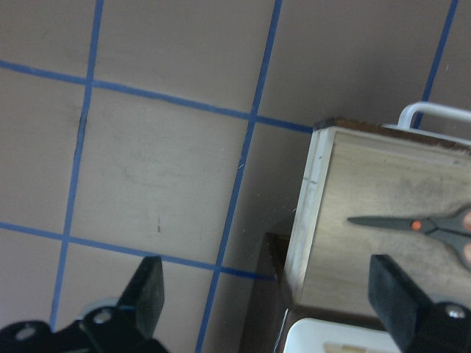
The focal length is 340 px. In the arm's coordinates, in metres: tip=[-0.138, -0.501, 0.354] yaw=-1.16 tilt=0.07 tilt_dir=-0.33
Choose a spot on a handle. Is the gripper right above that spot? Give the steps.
Handle: at (436, 109)
Where the gripper would land: (244, 163)
Error right in the image ≈ 0.198 m
Error up in the image ≈ 0.072 m
Image right, in the arm's axes = (cos(yaw), sin(yaw)) = (cos(-1.16), sin(-1.16)) = (0.399, -0.917)
Image up, in the arm's axes = (-sin(yaw), cos(yaw)) = (0.917, 0.399)
Move = error right * image right + error up * image up = 0.198 * (0.399, -0.917) + 0.072 * (0.917, 0.399) = (0.145, -0.153) m
Target = tip + move = (-0.138, -0.501) + (0.145, -0.153) = (0.007, -0.654) m
Length of the move = sqrt(0.145^2 + (-0.153)^2) = 0.211 m
Lined up (within 0.02 m)? 0.211 >= 0.02, so no
